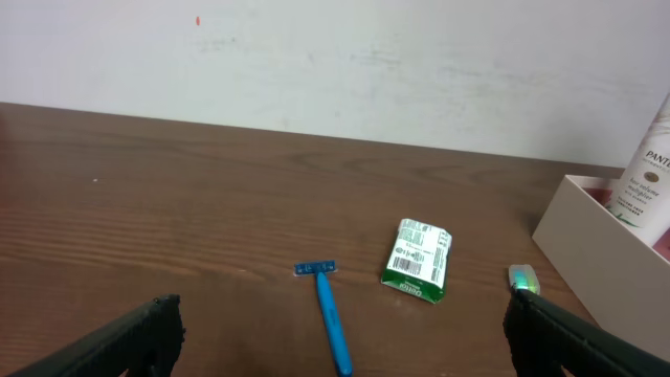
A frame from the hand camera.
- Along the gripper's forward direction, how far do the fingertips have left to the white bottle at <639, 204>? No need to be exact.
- 20 cm
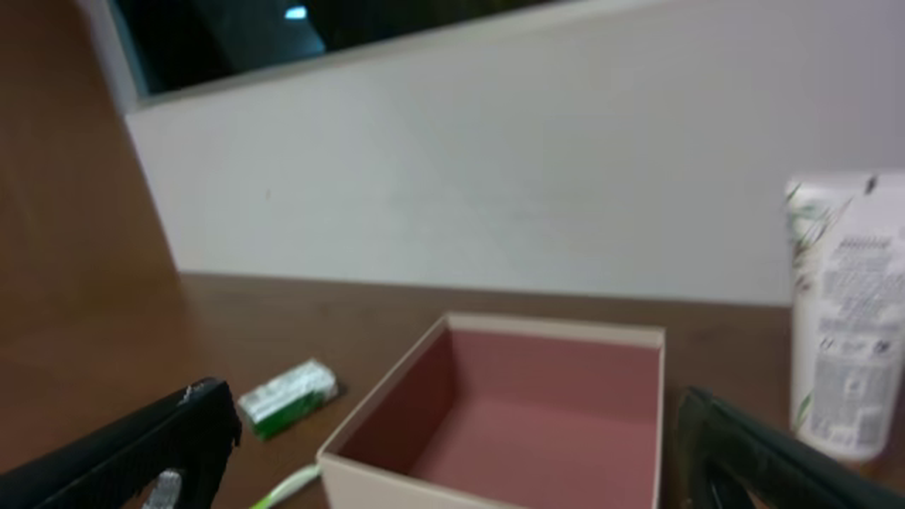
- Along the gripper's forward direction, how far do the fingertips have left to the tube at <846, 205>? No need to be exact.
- 19 cm
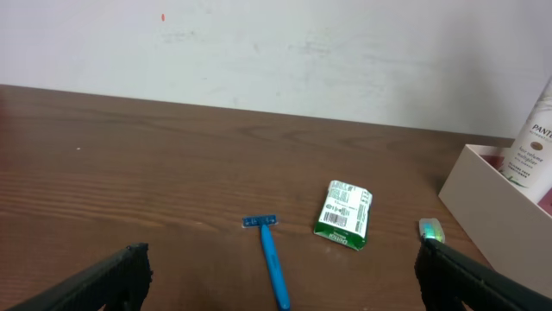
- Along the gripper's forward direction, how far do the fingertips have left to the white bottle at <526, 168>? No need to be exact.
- 20 cm
